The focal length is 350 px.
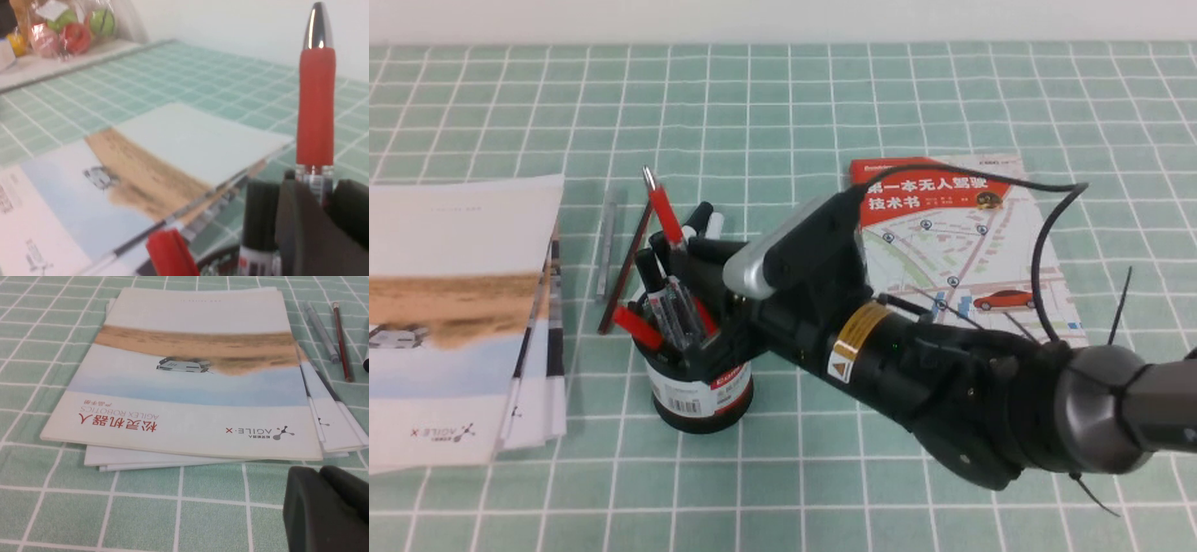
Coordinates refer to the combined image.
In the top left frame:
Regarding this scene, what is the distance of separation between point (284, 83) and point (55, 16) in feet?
1.82

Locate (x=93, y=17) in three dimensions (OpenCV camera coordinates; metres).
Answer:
(-0.217, -0.315, 0.886)

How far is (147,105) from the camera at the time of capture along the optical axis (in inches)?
22.49

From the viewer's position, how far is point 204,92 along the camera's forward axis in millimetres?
591

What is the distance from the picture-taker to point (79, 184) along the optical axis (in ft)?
1.29

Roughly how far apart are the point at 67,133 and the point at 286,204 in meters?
0.46

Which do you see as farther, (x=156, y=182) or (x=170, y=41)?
(x=170, y=41)

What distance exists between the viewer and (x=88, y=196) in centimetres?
37.1

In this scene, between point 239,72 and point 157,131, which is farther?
point 239,72

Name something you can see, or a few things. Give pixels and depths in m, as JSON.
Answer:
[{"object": "pen", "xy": [316, 97], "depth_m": 0.117}]

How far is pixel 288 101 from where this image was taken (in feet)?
1.74

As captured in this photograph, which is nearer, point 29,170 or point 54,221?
point 54,221

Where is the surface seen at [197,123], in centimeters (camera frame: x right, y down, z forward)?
(2.4, -2.8, 49.9)

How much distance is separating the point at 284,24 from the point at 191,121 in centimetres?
29.2

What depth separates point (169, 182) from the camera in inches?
14.93

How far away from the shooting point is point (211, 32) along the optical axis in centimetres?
77.9

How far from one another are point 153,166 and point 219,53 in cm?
45.7

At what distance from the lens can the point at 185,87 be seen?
0.62 m
